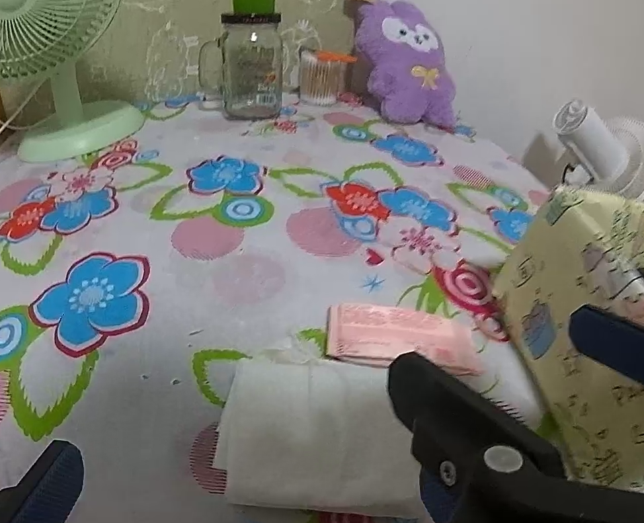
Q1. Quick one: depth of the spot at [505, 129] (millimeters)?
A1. 779 millimeters

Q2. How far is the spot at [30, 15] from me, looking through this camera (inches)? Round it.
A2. 10 inches

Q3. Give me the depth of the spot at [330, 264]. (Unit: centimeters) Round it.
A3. 28 centimeters

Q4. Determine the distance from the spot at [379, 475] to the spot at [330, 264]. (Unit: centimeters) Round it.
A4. 16 centimeters

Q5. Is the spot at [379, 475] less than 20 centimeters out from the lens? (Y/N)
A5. Y

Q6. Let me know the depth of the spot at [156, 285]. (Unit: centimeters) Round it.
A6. 25 centimeters

